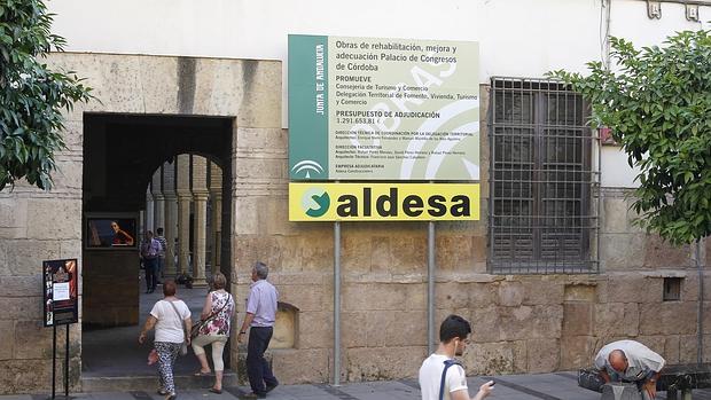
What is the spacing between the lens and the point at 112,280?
60.6ft

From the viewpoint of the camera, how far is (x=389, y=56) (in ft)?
43.9

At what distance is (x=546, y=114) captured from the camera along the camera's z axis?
14398 mm

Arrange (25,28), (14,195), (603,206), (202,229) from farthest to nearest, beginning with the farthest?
(202,229) > (603,206) > (14,195) > (25,28)

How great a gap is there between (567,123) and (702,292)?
3.06 meters

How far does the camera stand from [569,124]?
47.6 ft

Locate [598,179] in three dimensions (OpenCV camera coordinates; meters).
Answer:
(3.27, -0.28, 14.52)

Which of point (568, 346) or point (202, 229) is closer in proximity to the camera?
point (568, 346)

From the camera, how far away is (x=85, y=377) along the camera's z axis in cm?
1259

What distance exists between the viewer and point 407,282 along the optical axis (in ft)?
45.0

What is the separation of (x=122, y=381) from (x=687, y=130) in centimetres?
694

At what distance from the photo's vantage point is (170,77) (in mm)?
12898

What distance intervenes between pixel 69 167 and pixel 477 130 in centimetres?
507

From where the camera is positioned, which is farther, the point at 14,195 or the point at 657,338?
the point at 657,338

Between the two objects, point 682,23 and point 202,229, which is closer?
point 682,23

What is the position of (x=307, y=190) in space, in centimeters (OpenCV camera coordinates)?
(-58, -11, 1312)

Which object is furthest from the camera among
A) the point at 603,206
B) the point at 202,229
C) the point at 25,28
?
the point at 202,229

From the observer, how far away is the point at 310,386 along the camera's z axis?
13195mm

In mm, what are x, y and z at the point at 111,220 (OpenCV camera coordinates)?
(-4149, 351, 18312)

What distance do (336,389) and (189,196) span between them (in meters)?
22.9

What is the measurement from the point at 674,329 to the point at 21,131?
9569 mm

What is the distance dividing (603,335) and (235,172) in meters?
5.41

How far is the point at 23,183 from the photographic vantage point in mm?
12320
